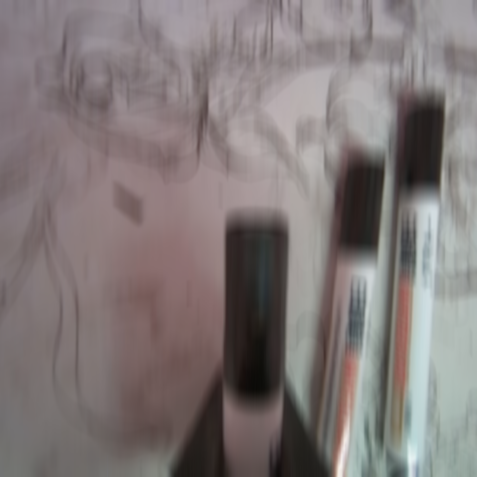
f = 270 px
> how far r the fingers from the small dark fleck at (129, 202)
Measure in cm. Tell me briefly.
That's about 7.2 cm.
